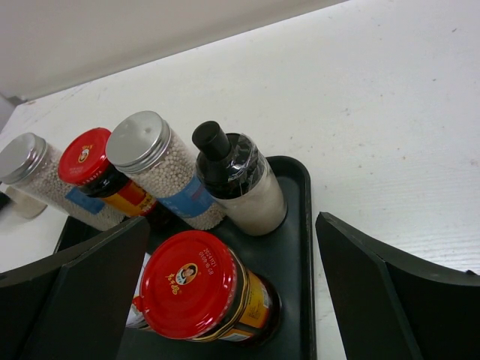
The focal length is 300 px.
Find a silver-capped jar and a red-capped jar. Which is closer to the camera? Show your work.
Silver-capped jar: pixel (144, 148), depth ≈ 23.8 cm
Red-capped jar: pixel (200, 295), depth ≈ 17.2 cm
Comparison: 17.2 < 23.8
Answer: red-capped jar
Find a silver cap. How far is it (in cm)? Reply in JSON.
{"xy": [22, 155], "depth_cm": 29.9}
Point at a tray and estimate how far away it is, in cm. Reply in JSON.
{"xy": [280, 255], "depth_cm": 30.9}
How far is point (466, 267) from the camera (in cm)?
24.8
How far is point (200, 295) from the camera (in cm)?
17.2
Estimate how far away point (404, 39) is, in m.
0.401
